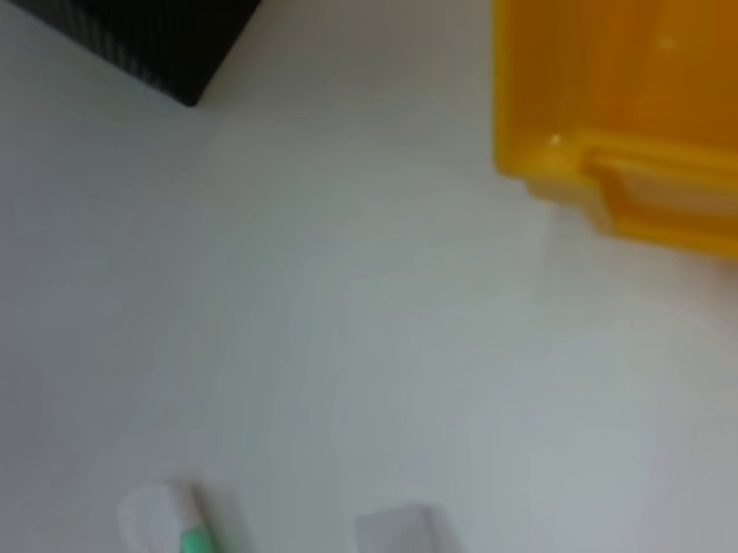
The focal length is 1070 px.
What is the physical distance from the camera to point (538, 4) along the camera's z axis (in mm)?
155

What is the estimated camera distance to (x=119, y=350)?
24.7 centimetres

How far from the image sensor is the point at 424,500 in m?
0.224

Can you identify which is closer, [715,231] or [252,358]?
[715,231]

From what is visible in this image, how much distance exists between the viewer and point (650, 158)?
0.549 feet

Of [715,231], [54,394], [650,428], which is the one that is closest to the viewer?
[715,231]

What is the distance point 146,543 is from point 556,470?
87 millimetres

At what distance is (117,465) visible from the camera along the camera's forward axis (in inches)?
9.50

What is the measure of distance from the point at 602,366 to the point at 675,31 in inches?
2.97

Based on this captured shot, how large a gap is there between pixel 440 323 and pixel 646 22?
3.12 inches

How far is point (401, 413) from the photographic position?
0.229m

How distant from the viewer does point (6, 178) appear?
0.263 meters

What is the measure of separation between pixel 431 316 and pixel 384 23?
0.070 m

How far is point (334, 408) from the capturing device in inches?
9.17

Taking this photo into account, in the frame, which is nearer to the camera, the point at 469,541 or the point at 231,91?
the point at 469,541

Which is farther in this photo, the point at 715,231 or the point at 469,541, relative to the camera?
the point at 469,541

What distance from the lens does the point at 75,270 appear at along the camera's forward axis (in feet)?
0.833

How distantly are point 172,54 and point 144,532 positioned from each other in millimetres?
103

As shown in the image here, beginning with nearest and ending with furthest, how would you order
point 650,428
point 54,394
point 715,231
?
1. point 715,231
2. point 650,428
3. point 54,394

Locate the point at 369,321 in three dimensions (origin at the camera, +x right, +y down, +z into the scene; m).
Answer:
(0.000, 0.010, 0.235)

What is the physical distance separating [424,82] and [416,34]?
12 mm

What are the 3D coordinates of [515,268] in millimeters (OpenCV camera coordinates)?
(32, -2, 230)

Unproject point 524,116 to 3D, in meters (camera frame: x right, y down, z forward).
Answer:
(0.024, -0.025, 0.166)
